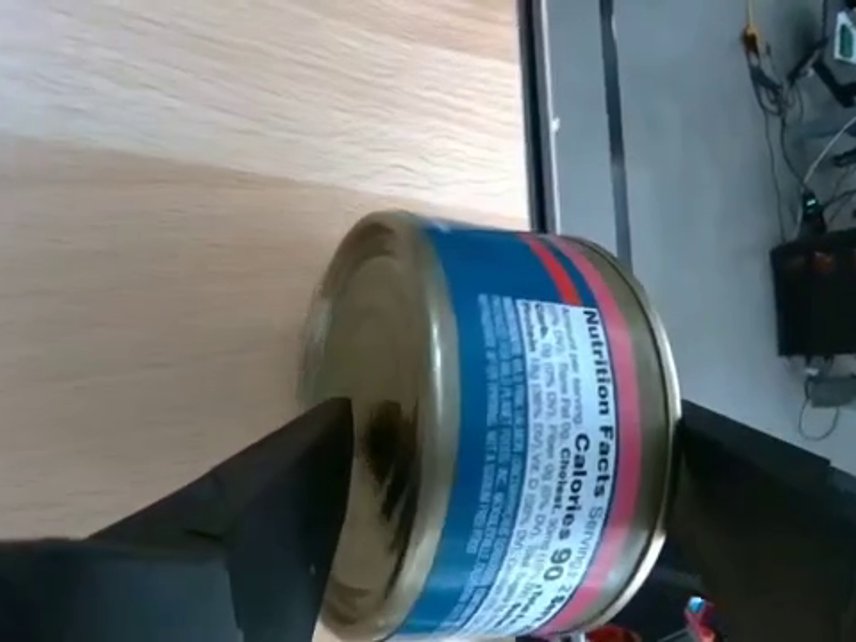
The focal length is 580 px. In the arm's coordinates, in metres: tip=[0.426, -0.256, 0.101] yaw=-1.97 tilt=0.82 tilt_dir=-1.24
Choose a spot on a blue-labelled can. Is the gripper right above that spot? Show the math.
Blue-labelled can: at (534, 428)
Going straight down, the gripper lands at: (508, 422)
Gap right in the image ≈ -0.015 m (measured in the arm's xy plane; from this camera angle, the point appears right of the landing spot)
Gap up in the image ≈ 0.000 m
Image right, in the arm's axes = (cos(yaw), sin(yaw)) = (cos(-1.97), sin(-1.97)) = (-0.389, -0.921)
Image up, in the arm's axes = (-sin(yaw), cos(yaw)) = (0.921, -0.389)
Move = gap right × image right + gap up × image up = -0.015 × (-0.389, -0.921) + 0.000 × (0.921, -0.389) = (0.006, 0.014) m
New position = tip + move = (0.426, -0.256) + (0.006, 0.014) = (0.432, -0.242) m
Distance to move = √(0.006² + 0.014²) = 0.015 m
Lined up (within 0.02 m)? 0.015 < 0.02, so yes
